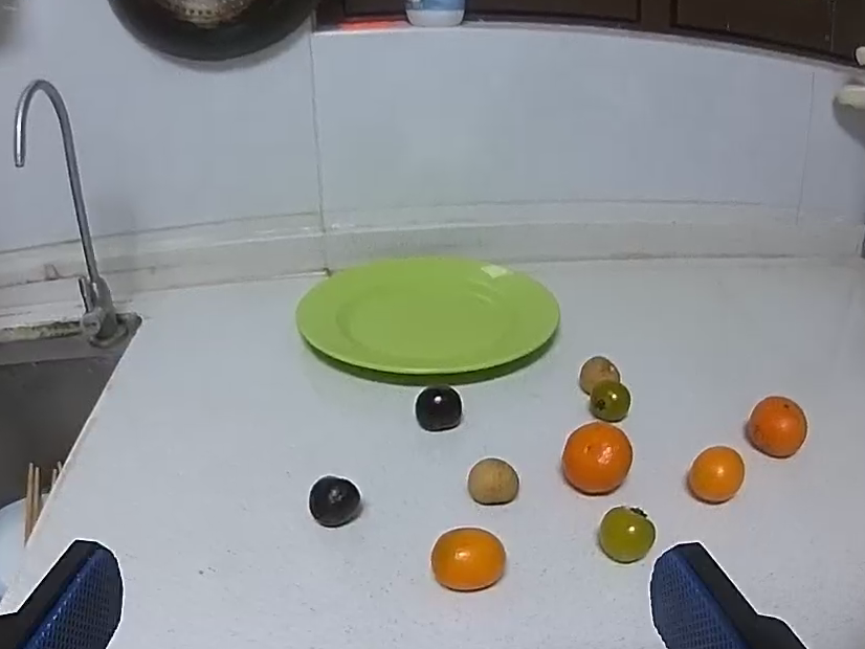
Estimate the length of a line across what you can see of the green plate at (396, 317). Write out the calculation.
True size: about 21.7 cm
Edges: (296, 316), (558, 316)
Size in pixels = 558 - 296 = 262 px
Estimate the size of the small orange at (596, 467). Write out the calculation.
True size: about 4.1 cm
Edges: (596, 422), (596, 494)
Size in pixels = 494 - 422 = 72 px
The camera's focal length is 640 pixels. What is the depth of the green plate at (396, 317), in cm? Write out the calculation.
Depth = focal length * true size / size in pixels = 640 * 21.7 / 262 = 53.0 cm
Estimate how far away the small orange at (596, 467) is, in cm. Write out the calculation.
Depth = focal length * true size / size in pixels = 640 * 4.1 / 72 = 36.4 cm
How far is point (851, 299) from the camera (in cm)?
58.1
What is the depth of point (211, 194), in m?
0.629
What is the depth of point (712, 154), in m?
0.640
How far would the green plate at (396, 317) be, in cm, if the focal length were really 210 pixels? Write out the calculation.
Depth = focal length * true size / size in pixels = 210 * 21.7 / 262 = 17.4 cm
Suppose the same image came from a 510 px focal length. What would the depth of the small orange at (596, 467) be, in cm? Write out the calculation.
Depth = focal length * true size / size in pixels = 510 * 4.1 / 72 = 29.0 cm
